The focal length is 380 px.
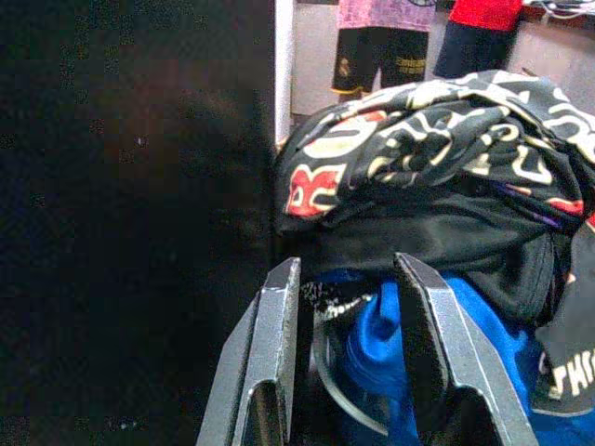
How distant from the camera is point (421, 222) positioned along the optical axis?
27.2 cm

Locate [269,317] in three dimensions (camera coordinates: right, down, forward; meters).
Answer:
(-0.007, 0.020, 0.081)

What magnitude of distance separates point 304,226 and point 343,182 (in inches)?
1.92

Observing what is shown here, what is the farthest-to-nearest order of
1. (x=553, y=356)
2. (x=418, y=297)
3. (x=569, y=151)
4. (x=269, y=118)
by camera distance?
(x=269, y=118)
(x=569, y=151)
(x=553, y=356)
(x=418, y=297)

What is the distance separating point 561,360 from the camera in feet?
0.73

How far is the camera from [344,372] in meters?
0.28

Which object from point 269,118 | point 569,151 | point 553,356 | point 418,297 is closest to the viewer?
point 418,297

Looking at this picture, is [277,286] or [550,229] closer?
[277,286]

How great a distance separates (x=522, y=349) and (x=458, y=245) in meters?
0.07

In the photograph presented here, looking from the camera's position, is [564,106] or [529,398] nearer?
[529,398]

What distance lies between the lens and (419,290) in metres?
0.09

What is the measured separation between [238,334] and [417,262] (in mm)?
53

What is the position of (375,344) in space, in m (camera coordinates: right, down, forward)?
(0.049, 0.083, 0.260)

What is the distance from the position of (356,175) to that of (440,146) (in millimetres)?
59

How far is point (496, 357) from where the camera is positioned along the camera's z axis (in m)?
0.07

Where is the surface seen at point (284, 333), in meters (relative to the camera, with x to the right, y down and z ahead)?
(-0.004, 0.022, 0.077)

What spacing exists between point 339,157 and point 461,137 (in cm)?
8.6

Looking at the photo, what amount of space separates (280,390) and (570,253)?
263 millimetres

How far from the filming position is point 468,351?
72 mm

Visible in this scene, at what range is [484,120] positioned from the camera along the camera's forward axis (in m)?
0.27

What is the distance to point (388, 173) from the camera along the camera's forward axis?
0.27 meters

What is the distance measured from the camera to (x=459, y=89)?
30.7 cm

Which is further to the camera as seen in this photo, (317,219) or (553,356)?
(317,219)
